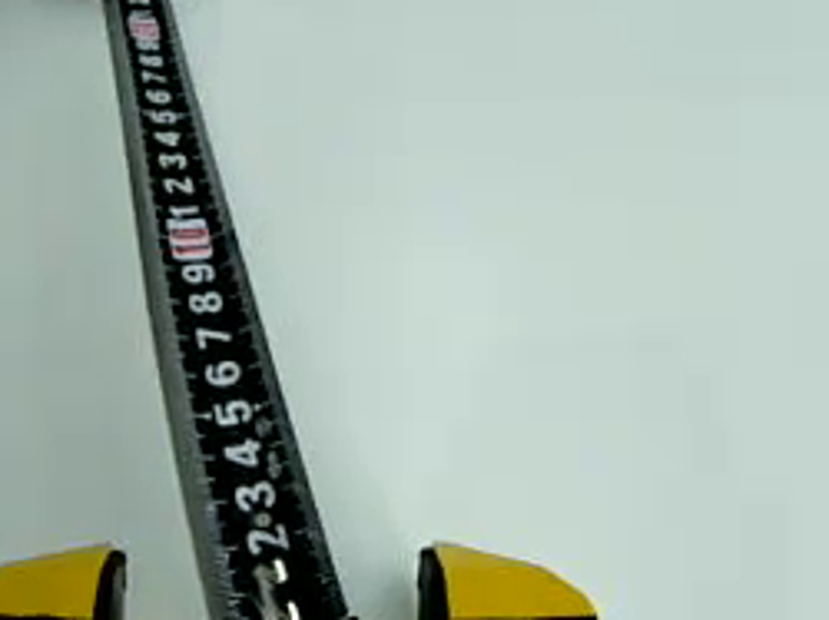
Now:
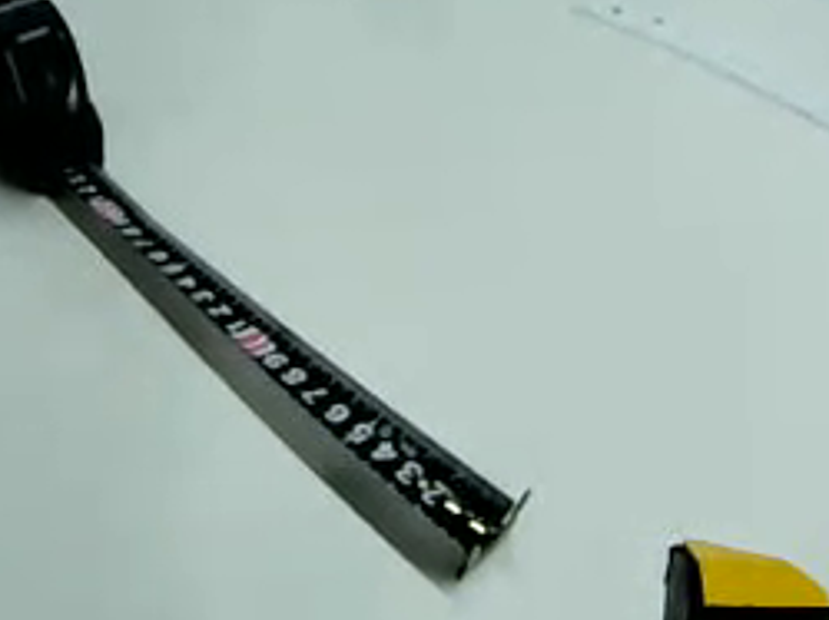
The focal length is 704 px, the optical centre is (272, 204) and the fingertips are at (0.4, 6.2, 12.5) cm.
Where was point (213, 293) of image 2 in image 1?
[188, 160]
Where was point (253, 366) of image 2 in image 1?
[166, 273]
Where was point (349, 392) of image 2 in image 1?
[254, 352]
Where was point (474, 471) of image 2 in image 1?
[322, 540]
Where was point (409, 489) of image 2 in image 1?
[239, 519]
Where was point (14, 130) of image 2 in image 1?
out of view
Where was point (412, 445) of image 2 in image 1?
[280, 462]
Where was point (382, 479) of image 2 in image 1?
[211, 493]
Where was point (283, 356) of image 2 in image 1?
[211, 270]
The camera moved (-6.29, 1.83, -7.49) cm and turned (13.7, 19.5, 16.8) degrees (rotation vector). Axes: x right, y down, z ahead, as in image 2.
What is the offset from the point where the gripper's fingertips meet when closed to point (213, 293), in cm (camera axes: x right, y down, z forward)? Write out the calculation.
In image 1: (188, 160)
Lens distortion: small
Without the rotation = (188, 160) rotated by (-13.7, -19.5, -16.8) degrees = (-62, 402)
Disparity in x = -62 − 213 = -275 px
Pixels from centre = -62 − 272 = -334 px
Depth = (focal length × move right − pixels from centre × move ahead) / disparity = (704 × (-6.29) − (-334) × (-7.49)) / (-275) = (-4428.16 − 2501.66) / (-275) = -6929.82 / (-275) = 25.2 cm
Right of the camera = (x − centre x) × depth / focal length = (213 − 272) × 25.2 / 704 = -2.1 cm
Down from the camera = (y − centre y) × depth / focal length = (293 − 204) × 25.2 / 704 = 3.2 cm
Offset = (right, down, depth) − fingertips = (-2.1, 3.2, 25.2) − (0.4, 6.2, 12.5) = (-2.5, -3.0, 12.7) cm
Is that point where the fingertips would close? no
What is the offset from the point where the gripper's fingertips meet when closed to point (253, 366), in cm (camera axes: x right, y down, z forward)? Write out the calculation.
In image 1: (166, 273)
Lens distortion: small
Without the rotation = (166, 273) rotated by (-13.7, -19.5, -16.8) degrees = (-58, 542)
Disparity in x = -58 − 253 = -311 px
Pixels from centre = -58 − 272 = -330 px
Depth = (focal length × move right − pixels from centre × move ahead) / disparity = (704 × (-6.29) − (-330) × (-7.49)) / (-311) = (-4428.16 − 2471.7) / (-311) = -6899.86 / (-311) = 22.2 cm
Right of the camera = (x − centre x) × depth / focal length = (253 − 272) × 22.2 / 704 = -0.6 cm
Down from the camera = (y − centre y) × depth / focal length = (366 − 204) × 22.2 / 704 = 5.1 cm
Offset = (right, down, depth) − fingertips = (-0.6, 5.1, 22.2) − (0.4, 6.2, 12.5) = (-1.0, -1.1, 9.7) cm
Is that point where the fingertips would close? no
